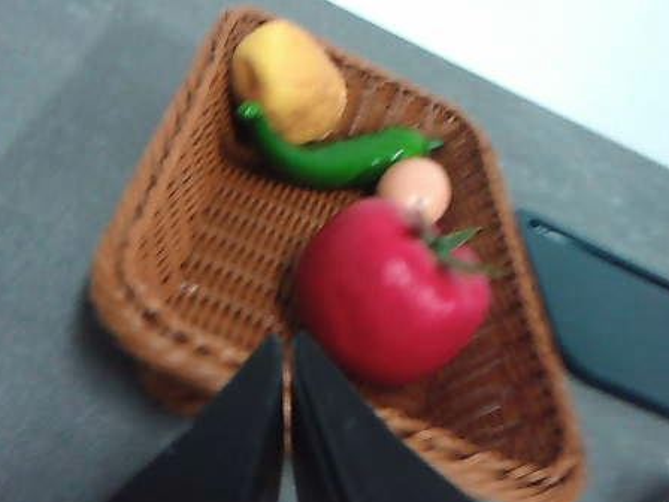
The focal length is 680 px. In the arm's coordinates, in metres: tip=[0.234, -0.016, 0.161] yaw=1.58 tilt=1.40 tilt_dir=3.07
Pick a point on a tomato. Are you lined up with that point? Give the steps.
Tomato: pixel (389, 293)
Spot straight below the gripper: below the image
Offset right in the image ≈ 0.069 m
Offset up in the image ≈ 0.116 m
Image right, in the arm's axes = (cos(yaw), sin(yaw)) = (cos(1.58), sin(1.58)) = (-0.009, 1.000)
Image up, in the arm's axes = (-sin(yaw), cos(yaw)) = (-1.000, -0.009)
Move = offset right × image right + offset up × image up = 0.069 × (-0.009, 1.000) + 0.116 × (-1.000, -0.009) = (-0.117, 0.068) m
New position = tip + move = (0.234, -0.016) + (-0.117, 0.068) = (0.117, 0.052) m
Length of the move = √((-0.117)² + 0.068²) = 0.135 m
Lined up (within 0.02 m)? 0.135 ≥ 0.02, so no
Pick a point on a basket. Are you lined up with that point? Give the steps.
Basket: pixel (188, 265)
Spot straight below the gripper: below the image
Offset right in the image ≈ 0.000 m
Offset up in the image ≈ 0.162 m
Image right, in the arm's axes = (cos(yaw), sin(yaw)) = (cos(1.58), sin(1.58)) = (-0.009, 1.000)
Image up, in the arm's axes = (-sin(yaw), cos(yaw)) = (-1.000, -0.009)
Move = offset right × image right + offset up × image up = 0.000 × (-0.009, 1.000) + 0.162 × (-1.000, -0.009) = (-0.162, -0.001) m
New position = tip + move = (0.234, -0.016) + (-0.162, -0.001) = (0.072, -0.017) m
Length of the move = √((-0.162)² + (-0.001)²) = 0.162 m
Lined up (within 0.02 m)? 0.162 ≥ 0.02, so no
